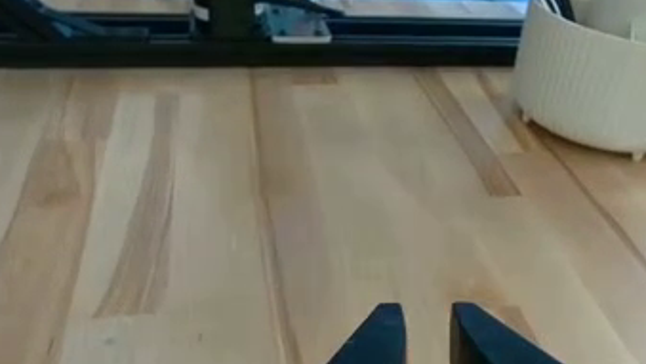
Prompt: How much farther into the scene does the surface at x=117, y=193 lie than the surface at x=159, y=330?
1. 8.9 centimetres
2. 5.2 centimetres
Response: 1

Prompt: How much farther into the scene does the surface at x=580, y=241 lie than the surface at x=469, y=336?
1. 27.1 centimetres
2. 44.3 centimetres
Response: 1

Prompt: How much farther into the scene does the surface at x=324, y=29 lie than the surface at x=21, y=284?
1. 23.9 centimetres
2. 11.8 centimetres
Response: 1

Prompt: Estimate how far from the lens the surface at x=37, y=252 is.
1. 33.2 centimetres
2. 16.7 centimetres
Response: 1

Prompt: Between the surface at x=117, y=193 and the surface at x=469, y=336, how far is it?
1. 305.4 centimetres
2. 32.5 centimetres
3. 68.5 centimetres
4. 144.7 centimetres
Response: 2

Prompt: Measure the surface at x=580, y=241 to the surface at x=21, y=284, straight line.
1. 30.5 centimetres
2. 65.9 centimetres
Response: 1

